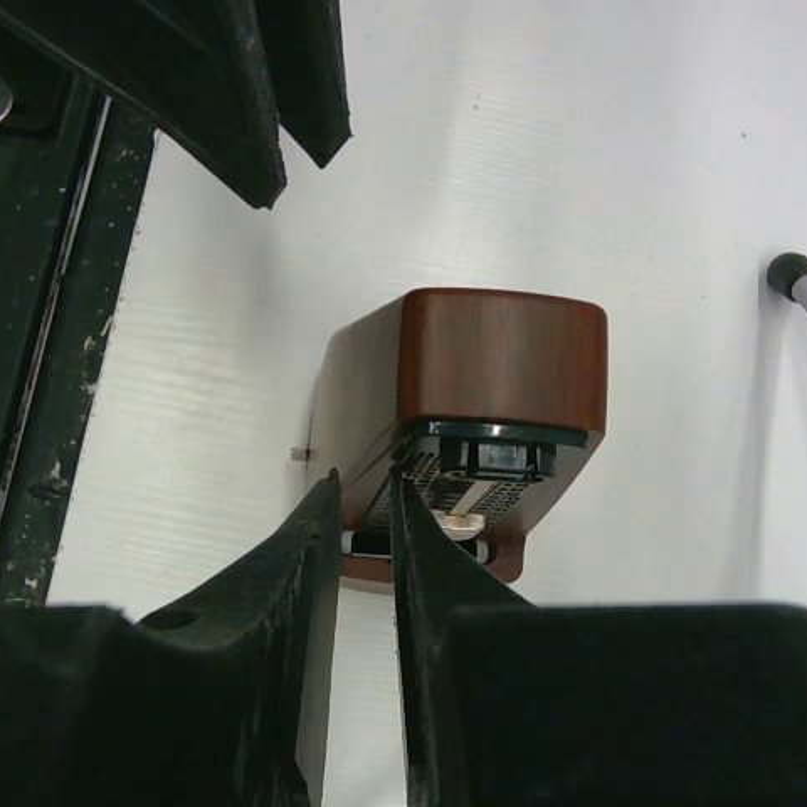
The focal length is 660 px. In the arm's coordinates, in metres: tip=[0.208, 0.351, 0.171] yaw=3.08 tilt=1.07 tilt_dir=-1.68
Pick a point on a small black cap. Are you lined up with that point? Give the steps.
Small black cap: at (789, 268)
Where the gripper would land if it went straight down: (365, 495)
Gap right in the image ≈ 0.216 m
Gap up in the image ≈ 0.119 m
Image right, in the arm's axes = (cos(yaw), sin(yaw)) = (cos(3.08), sin(3.08)) = (-0.998, 0.062)
Image up, in the arm's axes = (-sin(yaw), cos(yaw)) = (-0.062, -0.998)
Move = gap right × image right + gap up × image up = 0.216 × (-0.998, 0.062) + 0.119 × (-0.062, -0.998) = (-0.223, -0.105) m
Target = tip + move = (0.208, 0.351) + (-0.223, -0.105) = (-0.015, 0.246) m
Length of the move = √((-0.223)² + (-0.105)²) = 0.246 m
Lined up (within 0.02 m)? 0.246 ≥ 0.02, so no
